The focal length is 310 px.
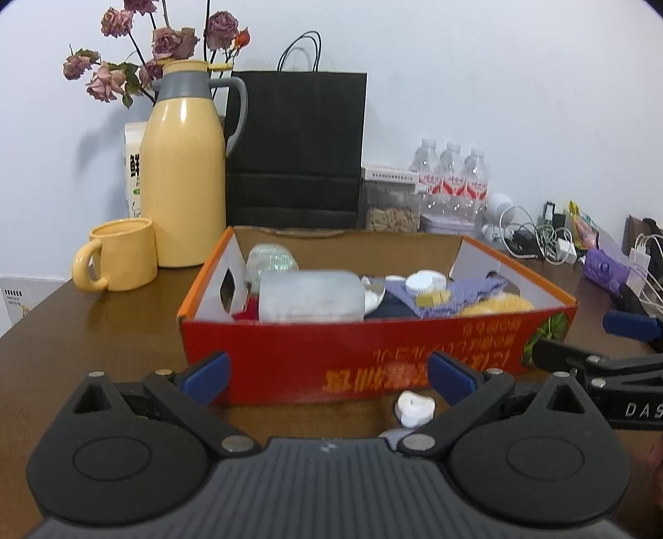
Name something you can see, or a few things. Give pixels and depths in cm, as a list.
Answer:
- brown wooden table (104, 332): 25.1 cm

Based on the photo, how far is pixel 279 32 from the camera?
1.662 feet

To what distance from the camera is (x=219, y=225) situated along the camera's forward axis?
0.448 metres

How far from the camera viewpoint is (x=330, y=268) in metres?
0.406

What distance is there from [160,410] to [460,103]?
76.7 centimetres

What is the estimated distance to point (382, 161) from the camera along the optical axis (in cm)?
63.9

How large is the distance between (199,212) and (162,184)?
69 millimetres

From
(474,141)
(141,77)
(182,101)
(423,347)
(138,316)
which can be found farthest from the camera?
(474,141)

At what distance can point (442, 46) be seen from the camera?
536 millimetres

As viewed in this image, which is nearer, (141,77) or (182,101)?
(182,101)

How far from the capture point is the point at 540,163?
2.143 ft

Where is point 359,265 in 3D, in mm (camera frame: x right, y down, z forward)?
(39, -15, 410)

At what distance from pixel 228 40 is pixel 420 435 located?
21.90 inches

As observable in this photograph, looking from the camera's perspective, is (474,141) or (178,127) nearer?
(178,127)

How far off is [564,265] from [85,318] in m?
0.901

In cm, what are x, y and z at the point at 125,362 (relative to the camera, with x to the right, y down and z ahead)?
(-17.6, 7.4, 21.7)

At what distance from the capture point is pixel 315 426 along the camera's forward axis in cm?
18.5

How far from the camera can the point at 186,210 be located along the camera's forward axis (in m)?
0.394
